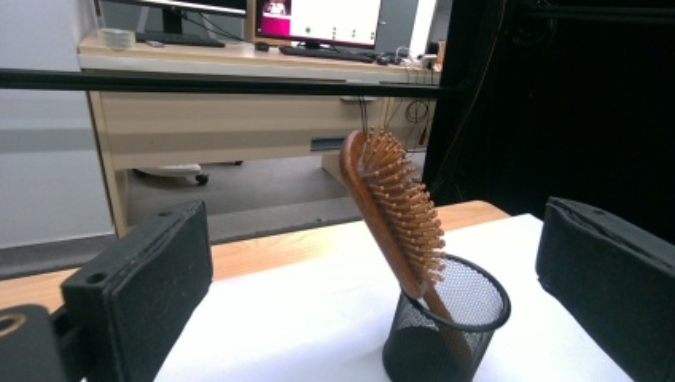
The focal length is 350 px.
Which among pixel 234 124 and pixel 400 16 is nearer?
pixel 234 124

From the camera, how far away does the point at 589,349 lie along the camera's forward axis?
36.8cm

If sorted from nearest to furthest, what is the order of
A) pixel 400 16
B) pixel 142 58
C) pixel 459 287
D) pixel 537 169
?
pixel 459 287 < pixel 142 58 < pixel 537 169 < pixel 400 16

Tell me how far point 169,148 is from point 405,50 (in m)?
1.333

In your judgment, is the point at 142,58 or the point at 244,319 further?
the point at 142,58

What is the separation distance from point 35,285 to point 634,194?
4.953 feet

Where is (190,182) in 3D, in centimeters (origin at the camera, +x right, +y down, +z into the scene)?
(-81.9, -5.0, 190.9)

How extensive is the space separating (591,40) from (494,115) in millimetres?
400

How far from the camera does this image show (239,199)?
179.9cm

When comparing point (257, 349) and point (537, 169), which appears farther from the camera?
point (537, 169)

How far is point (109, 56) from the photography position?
3.463 feet

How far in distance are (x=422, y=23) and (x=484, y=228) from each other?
4539 millimetres

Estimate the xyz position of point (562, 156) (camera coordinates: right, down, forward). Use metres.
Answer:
(0.864, -0.133, 1.320)

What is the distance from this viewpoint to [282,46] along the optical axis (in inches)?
62.00

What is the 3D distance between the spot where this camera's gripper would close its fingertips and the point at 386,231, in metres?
0.116

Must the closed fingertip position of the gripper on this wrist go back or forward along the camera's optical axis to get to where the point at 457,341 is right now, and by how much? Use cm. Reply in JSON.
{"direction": "forward", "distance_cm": 14.2}

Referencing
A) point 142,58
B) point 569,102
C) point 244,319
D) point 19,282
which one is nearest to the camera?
point 244,319

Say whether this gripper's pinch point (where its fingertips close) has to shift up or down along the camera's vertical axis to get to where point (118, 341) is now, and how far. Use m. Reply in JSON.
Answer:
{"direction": "down", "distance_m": 0.018}

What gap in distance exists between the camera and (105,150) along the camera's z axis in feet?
3.967

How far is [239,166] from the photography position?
2.160 m

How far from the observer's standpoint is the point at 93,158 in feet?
3.861

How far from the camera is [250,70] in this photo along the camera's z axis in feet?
4.161

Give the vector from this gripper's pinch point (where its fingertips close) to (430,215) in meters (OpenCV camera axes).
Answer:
(0.055, 0.010, 0.127)

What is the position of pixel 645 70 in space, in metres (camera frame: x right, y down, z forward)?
(0.938, -0.368, 1.048)

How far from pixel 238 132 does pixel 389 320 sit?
47.24 inches

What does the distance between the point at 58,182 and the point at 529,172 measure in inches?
70.08

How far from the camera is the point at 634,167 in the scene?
3.666 feet
